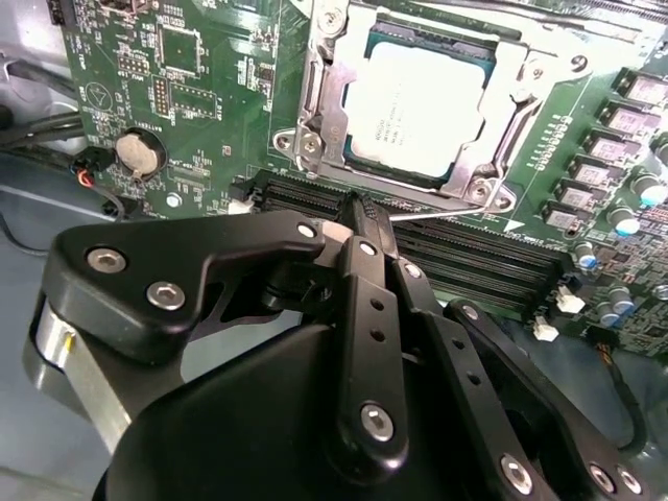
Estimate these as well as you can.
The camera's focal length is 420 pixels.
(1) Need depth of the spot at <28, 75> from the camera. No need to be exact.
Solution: ~20 cm
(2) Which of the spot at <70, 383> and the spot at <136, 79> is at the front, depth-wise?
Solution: the spot at <70, 383>
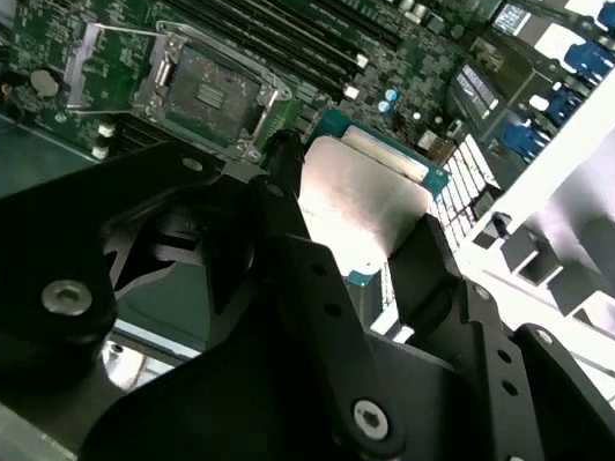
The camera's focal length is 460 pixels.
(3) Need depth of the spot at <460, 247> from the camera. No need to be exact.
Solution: ~21 cm
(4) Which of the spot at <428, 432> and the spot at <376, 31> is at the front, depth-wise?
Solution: the spot at <428, 432>
